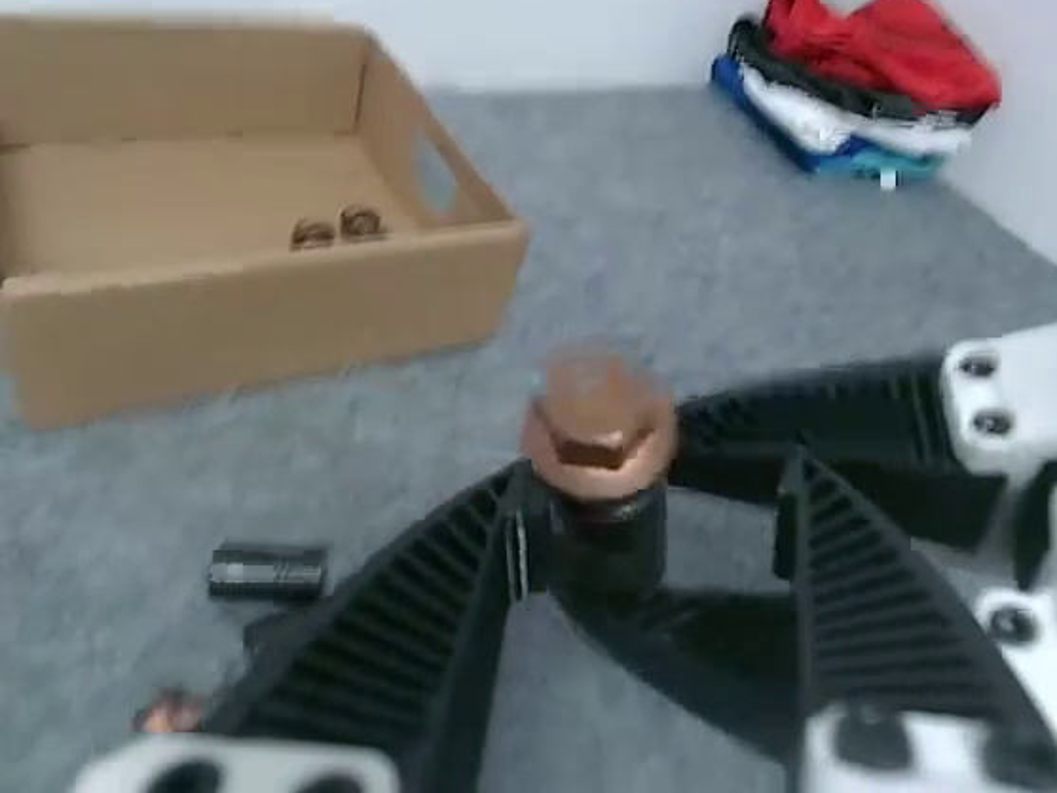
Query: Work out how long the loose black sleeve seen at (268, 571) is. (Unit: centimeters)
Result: 3.6 cm
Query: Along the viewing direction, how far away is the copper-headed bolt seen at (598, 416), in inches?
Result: 4.8 in
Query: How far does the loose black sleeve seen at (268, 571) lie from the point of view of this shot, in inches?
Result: 10.9 in
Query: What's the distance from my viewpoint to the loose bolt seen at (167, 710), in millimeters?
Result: 236 mm
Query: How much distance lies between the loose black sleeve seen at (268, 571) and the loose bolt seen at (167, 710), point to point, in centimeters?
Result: 5.1 cm
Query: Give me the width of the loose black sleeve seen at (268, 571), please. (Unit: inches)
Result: 0.7 in
